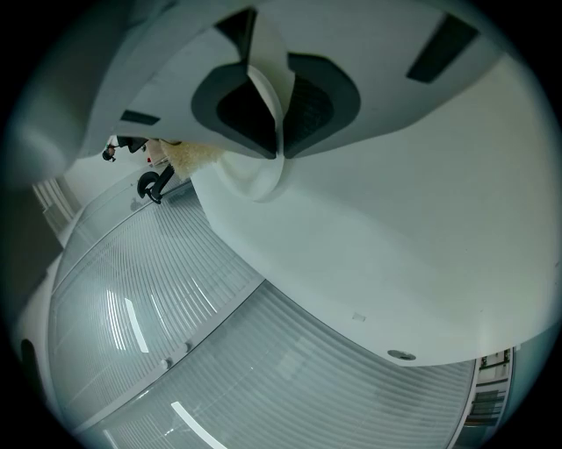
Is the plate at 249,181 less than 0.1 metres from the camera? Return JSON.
{"estimate": false}
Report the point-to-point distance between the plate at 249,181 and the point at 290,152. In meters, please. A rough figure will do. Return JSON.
{"estimate_m": 0.08}
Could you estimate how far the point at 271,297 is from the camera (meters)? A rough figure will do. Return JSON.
{"estimate_m": 0.41}
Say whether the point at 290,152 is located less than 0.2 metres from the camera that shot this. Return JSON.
{"estimate": true}
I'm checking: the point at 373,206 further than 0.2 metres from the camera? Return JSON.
{"estimate": false}
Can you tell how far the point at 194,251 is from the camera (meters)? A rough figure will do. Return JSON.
{"estimate_m": 0.52}
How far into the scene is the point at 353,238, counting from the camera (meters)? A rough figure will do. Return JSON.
{"estimate_m": 0.11}
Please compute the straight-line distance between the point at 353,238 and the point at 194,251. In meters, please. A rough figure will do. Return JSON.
{"estimate_m": 0.62}
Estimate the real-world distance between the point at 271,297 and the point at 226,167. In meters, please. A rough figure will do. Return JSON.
{"estimate_m": 0.40}
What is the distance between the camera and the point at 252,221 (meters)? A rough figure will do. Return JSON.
{"estimate_m": 0.23}
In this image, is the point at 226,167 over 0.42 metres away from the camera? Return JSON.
{"estimate": false}
